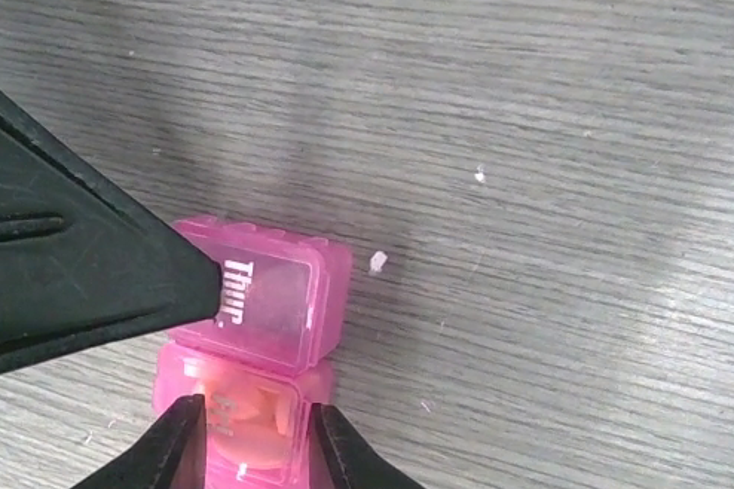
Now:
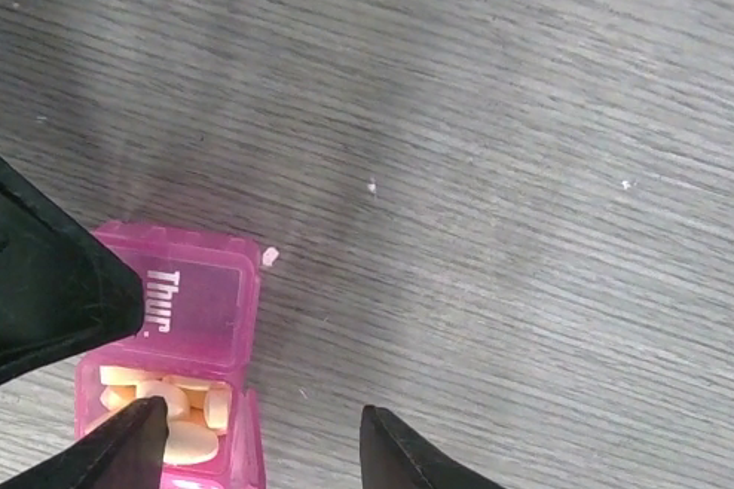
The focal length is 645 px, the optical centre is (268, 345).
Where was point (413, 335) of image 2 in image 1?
[543, 335]
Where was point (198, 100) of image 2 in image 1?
[295, 113]
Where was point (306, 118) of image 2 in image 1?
[403, 114]
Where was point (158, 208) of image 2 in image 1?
[265, 223]
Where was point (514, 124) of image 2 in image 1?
[636, 86]
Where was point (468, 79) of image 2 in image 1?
[576, 47]
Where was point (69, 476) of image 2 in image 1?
on the gripper
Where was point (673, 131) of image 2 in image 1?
out of view
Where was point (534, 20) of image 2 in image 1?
out of view
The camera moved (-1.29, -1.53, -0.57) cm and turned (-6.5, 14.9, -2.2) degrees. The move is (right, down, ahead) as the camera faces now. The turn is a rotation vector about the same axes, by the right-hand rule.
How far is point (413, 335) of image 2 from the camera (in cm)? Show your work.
Match in image 1: (543, 335)
Lens distortion: small
Corrected for the turn = (543, 335) rotated by (6.5, -14.9, 2.2) degrees = (363, 271)
Shift in y = 271 - 335 = -64 px
Pixels from centre = 271 - 345 = -74 px
Depth = (focal length × move down - pixels from centre × move ahead) / shift = (645 × (-1.53) - (-74) × (-0.57)) / (-64) = (-986.85 - 42.18) / (-64) = -1029.03 / (-64) = 16.1 cm
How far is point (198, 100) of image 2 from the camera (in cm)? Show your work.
Match in image 1: (295, 113)
Lens distortion: small
Corrected for the turn = (295, 113) rotated by (6.5, -14.9, 2.2) degrees = (133, 18)
Shift in y = 18 - 100 = -82 px
Pixels from centre = 18 - 345 = -327 px
Depth = (focal length × move down - pixels from centre × move ahead) / shift = (645 × (-1.53) - (-327) × (-0.57)) / (-82) = (-986.85 - 186.39) / (-82) = -1173.24 / (-82) = 14.3 cm
